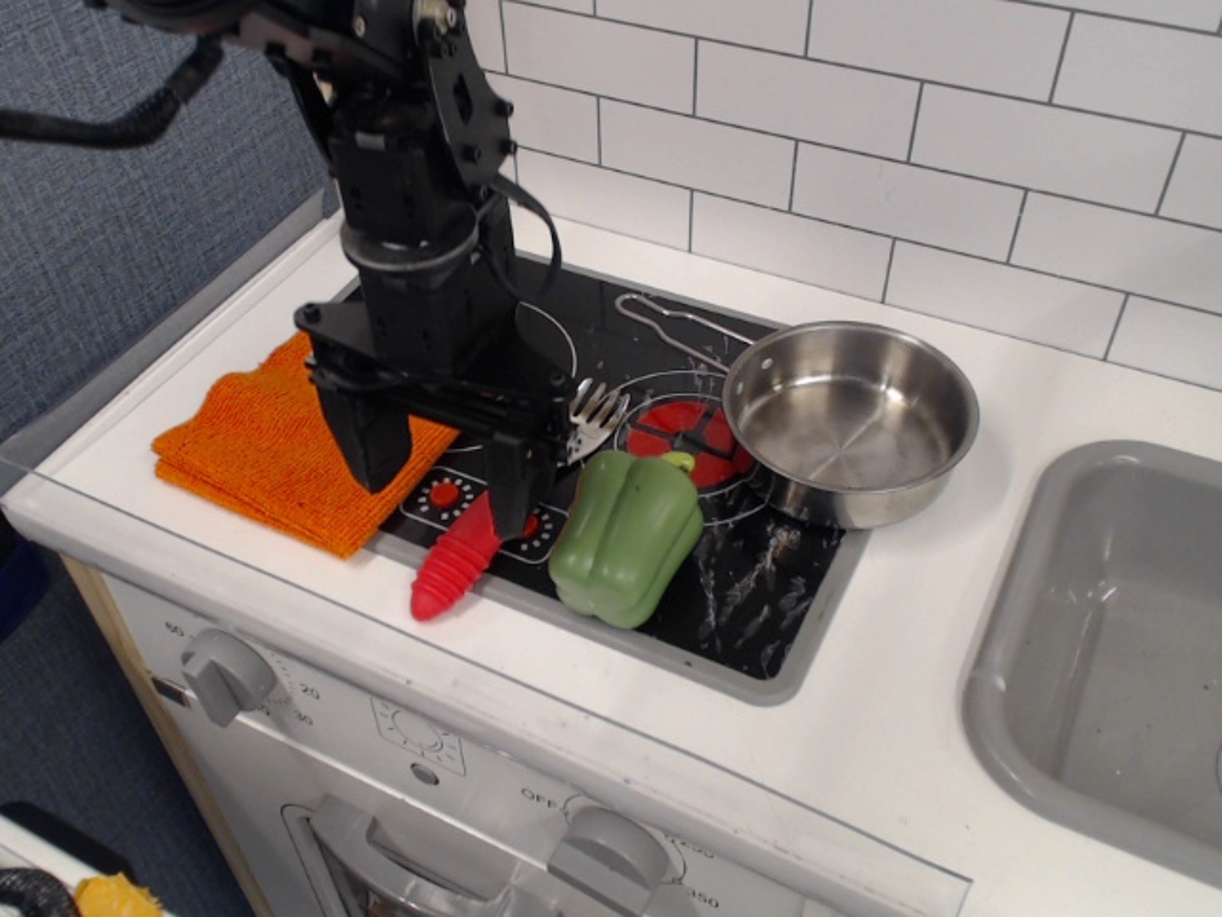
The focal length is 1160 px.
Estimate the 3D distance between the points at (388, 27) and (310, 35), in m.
0.02
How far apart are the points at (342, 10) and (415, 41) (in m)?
0.03
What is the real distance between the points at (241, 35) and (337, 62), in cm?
2.4
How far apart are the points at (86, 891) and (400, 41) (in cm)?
21.4
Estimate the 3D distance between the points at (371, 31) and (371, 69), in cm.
1.9
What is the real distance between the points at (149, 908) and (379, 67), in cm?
20.5
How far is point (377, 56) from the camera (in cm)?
27.4
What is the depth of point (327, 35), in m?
0.26
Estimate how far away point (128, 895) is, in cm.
26.9
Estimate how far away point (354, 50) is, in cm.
26.5
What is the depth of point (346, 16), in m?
0.27
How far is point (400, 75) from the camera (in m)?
0.29
